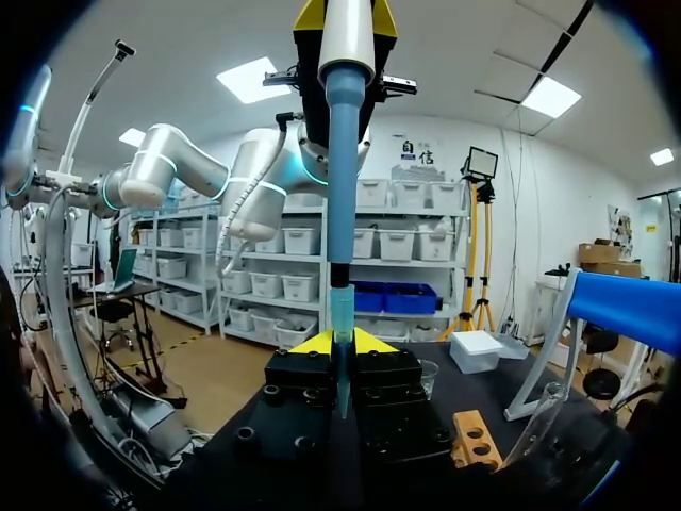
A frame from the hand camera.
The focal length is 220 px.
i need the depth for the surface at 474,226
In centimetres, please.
152.8 centimetres

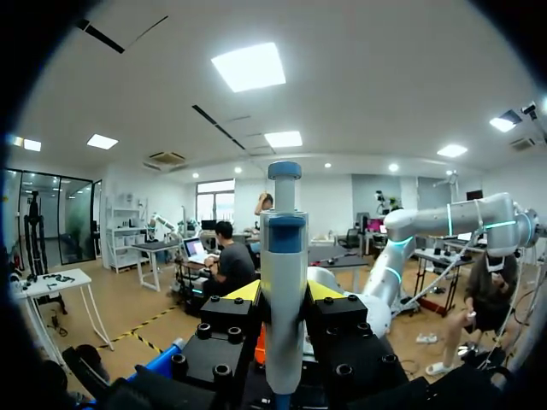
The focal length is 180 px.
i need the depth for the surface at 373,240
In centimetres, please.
413.8 centimetres

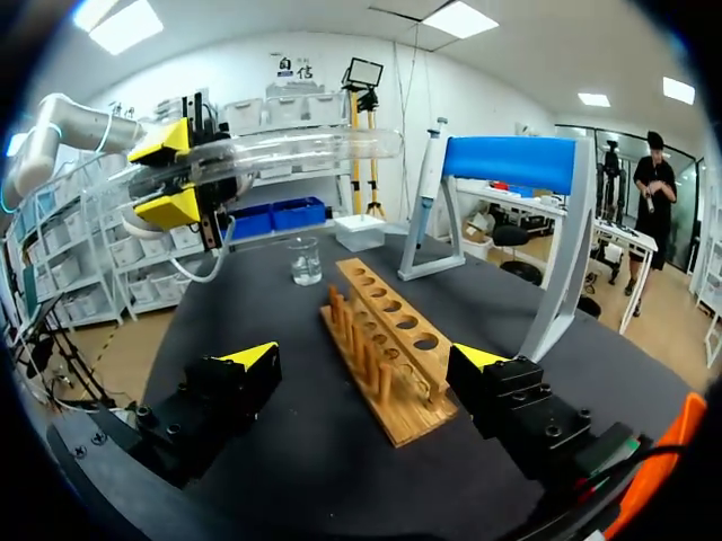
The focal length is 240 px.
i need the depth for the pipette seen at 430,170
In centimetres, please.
35.4 centimetres

